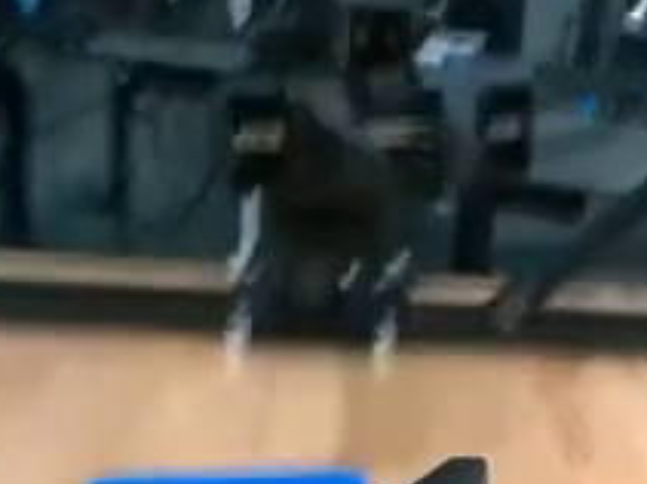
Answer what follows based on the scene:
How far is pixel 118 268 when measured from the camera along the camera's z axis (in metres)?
0.905

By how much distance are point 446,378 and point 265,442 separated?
172mm

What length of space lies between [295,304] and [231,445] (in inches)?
7.68

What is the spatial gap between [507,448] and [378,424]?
8.6 centimetres

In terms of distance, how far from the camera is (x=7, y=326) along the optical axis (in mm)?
788

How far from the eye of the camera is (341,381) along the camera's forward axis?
713 mm

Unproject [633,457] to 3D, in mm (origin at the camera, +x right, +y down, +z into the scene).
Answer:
(195, 137, 601)

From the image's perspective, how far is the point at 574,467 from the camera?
1.933 feet

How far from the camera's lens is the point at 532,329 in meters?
0.789

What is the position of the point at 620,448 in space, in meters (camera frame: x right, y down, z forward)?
(0.191, 0.134, 0.616)

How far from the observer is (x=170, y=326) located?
0.789m

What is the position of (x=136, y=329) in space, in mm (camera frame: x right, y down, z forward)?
(-135, 67, 793)

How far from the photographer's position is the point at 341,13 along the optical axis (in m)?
0.607

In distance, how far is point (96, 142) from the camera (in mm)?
3378

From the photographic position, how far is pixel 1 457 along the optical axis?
0.585 metres

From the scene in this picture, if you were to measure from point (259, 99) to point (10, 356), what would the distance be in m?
0.272

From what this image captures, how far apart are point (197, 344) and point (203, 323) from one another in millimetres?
21
